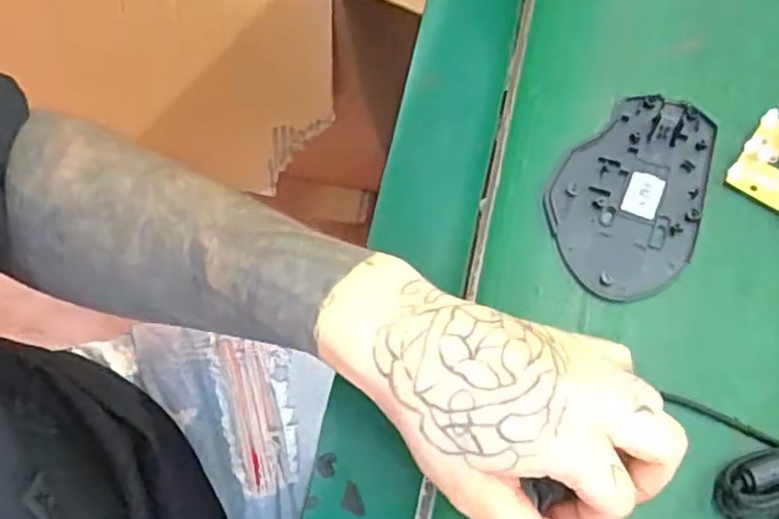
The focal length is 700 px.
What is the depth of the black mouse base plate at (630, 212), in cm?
34.7
